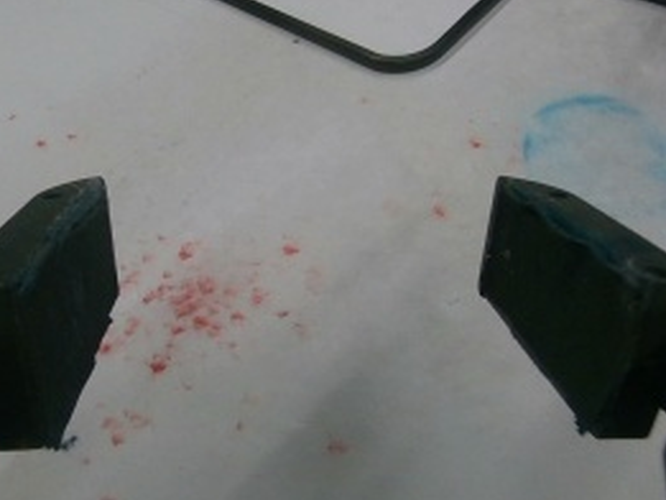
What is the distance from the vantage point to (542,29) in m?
0.208

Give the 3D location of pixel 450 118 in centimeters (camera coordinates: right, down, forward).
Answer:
(3.8, -4.4, 18.9)

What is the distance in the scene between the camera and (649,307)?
7.8 centimetres

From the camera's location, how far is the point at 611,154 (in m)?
0.176

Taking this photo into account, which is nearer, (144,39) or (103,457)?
(103,457)

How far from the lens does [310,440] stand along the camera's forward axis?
5.35 inches

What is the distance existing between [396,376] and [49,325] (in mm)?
90

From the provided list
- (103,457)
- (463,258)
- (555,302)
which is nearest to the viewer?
(555,302)

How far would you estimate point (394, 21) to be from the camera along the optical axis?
0.212 metres

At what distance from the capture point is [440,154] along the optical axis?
181 mm

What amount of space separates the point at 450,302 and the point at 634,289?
0.076 meters

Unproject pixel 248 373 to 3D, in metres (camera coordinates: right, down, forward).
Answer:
(-0.023, 0.033, 0.146)

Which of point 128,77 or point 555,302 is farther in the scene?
point 128,77

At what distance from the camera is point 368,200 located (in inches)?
6.82

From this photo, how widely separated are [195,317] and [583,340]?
0.102 m

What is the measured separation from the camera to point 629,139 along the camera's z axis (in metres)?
0.178

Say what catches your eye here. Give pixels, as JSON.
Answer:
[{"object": "faint blue ring", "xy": [611, 146]}]

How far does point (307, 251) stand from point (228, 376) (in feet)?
0.143
